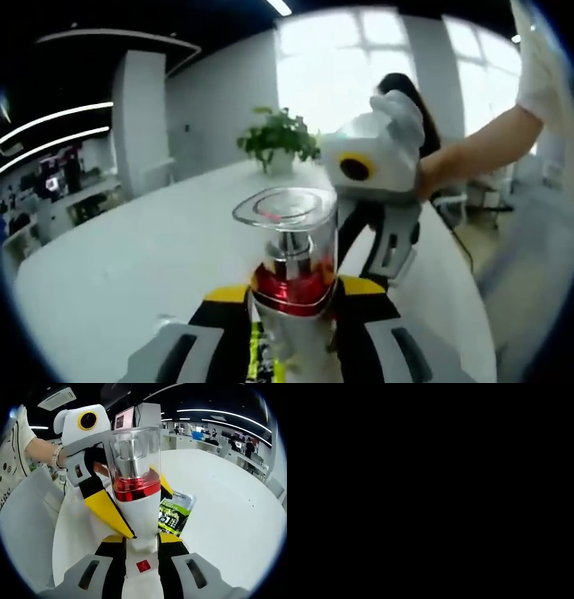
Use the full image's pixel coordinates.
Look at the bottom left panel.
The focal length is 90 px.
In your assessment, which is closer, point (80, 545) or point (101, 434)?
point (101, 434)

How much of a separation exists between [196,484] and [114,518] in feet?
1.002

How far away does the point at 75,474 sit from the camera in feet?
0.305

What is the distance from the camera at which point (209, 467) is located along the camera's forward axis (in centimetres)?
42.8

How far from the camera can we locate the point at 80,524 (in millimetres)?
187

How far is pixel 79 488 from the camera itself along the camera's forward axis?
0.327 metres

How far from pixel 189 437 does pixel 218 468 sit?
2.506m

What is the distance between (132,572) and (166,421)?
238.07 inches

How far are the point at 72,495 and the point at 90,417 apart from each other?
31.0 cm

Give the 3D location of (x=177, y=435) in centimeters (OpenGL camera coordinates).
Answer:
(124.2, 193.5, -272.0)

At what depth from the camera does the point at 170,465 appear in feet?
1.438

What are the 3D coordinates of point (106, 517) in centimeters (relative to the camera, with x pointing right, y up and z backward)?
(-3.1, -2.3, -7.8)

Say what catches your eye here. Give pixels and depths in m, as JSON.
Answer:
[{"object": "green packet", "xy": [176, 513], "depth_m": 0.197}]

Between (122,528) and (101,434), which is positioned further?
(101,434)

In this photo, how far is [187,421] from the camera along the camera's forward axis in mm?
4004

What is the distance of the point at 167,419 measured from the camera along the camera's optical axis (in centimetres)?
428.8

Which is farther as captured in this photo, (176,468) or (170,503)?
(176,468)

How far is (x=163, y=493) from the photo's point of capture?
110 millimetres
